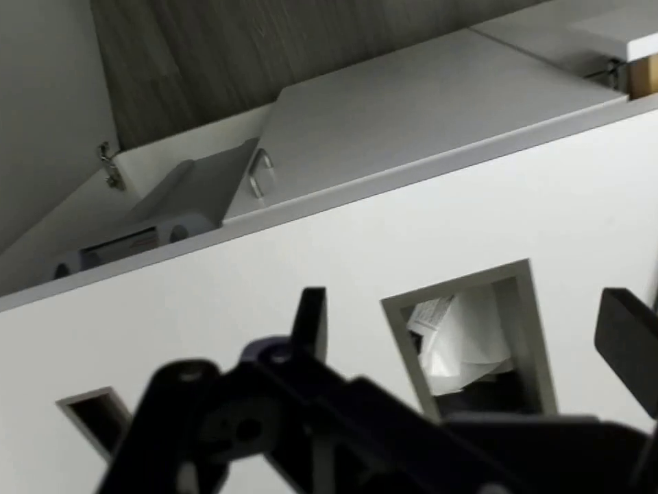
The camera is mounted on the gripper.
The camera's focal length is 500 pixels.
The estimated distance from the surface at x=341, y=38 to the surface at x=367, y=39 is 6.8 cm.
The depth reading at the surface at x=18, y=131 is 92.2 cm.
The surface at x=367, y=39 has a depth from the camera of 131.4 cm.
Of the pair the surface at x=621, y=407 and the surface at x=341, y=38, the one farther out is the surface at x=341, y=38.
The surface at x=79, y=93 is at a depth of 116.9 cm.
